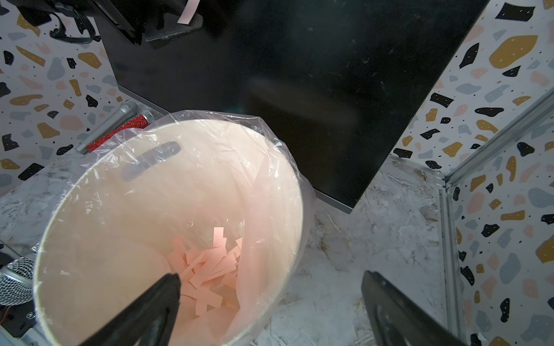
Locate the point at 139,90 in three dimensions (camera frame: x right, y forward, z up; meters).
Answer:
(-0.310, 0.450, 0.176)

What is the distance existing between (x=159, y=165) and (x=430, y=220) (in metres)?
0.67

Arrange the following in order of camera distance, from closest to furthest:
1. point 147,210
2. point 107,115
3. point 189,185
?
1. point 147,210
2. point 189,185
3. point 107,115

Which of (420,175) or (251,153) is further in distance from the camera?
(420,175)

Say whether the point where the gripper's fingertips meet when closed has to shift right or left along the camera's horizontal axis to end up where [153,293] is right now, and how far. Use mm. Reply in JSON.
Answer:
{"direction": "left", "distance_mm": 48}

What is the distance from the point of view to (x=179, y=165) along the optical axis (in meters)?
0.31

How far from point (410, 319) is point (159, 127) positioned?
30.9 cm

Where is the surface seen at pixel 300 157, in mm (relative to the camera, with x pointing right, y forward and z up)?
(45, 316, 22)

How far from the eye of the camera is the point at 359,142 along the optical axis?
254 millimetres

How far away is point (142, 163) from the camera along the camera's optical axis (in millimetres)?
273

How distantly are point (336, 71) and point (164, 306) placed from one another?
24.6cm

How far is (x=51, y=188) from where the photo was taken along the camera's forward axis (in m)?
0.54

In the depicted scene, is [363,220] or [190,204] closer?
[190,204]

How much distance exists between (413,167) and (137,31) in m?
0.78

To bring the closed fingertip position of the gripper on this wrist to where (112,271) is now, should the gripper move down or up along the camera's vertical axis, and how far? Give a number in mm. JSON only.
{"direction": "down", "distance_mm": 55}

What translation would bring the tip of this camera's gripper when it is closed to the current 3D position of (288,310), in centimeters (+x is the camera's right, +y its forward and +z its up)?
(3.2, 31.1, -22.1)

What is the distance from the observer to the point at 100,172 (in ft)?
0.77

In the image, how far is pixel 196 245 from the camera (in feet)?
1.20

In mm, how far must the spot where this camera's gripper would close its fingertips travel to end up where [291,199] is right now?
130

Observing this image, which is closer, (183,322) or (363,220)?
(183,322)

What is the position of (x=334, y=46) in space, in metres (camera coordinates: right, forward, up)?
(0.068, 0.212, 0.128)

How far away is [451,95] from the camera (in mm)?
508

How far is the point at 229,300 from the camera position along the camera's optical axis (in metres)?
0.35

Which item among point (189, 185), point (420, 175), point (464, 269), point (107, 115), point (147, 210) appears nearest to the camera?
point (147, 210)

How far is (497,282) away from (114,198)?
2.418ft

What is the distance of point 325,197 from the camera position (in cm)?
33.3

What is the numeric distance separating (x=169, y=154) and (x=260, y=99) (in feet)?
0.52
